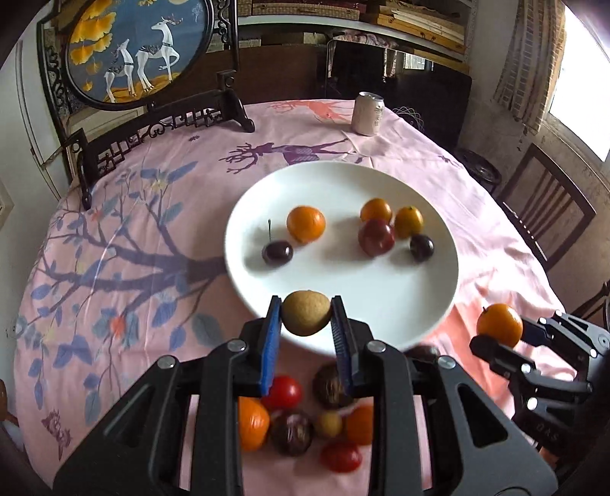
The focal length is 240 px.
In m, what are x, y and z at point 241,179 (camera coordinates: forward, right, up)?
(0.324, -0.091, 0.091)

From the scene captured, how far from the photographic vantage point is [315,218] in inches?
9.20

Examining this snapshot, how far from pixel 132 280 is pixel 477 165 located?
5.169 ft

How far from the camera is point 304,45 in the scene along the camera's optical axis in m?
0.818

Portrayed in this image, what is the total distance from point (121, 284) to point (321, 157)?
0.355m

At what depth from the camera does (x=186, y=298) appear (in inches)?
8.30

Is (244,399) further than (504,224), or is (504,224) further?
(504,224)

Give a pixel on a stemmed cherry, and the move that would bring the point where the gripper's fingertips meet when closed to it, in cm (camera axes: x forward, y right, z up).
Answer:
(277,251), offset (8.9, -2.5, 2.6)

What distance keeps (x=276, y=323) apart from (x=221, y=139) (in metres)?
0.423

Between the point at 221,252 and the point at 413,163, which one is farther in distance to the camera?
the point at 413,163

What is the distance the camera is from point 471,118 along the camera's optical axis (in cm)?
111.4

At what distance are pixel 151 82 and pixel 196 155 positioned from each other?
0.623 ft

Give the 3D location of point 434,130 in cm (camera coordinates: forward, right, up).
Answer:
(116.2, 79.5, 68.6)

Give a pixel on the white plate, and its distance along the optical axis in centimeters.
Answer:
[381, 305], 21.6 centimeters

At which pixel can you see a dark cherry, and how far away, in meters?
(421,247), 0.238 meters

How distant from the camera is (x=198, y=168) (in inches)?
13.59

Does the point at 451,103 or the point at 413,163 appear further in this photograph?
the point at 451,103

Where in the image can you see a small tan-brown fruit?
(305, 312)

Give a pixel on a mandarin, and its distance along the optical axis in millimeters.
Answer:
(305, 223), 232 millimeters

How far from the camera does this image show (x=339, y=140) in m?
0.426

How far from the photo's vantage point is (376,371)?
0.231 feet

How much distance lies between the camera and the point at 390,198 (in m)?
0.300

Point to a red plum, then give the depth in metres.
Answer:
(376, 237), 0.229 metres
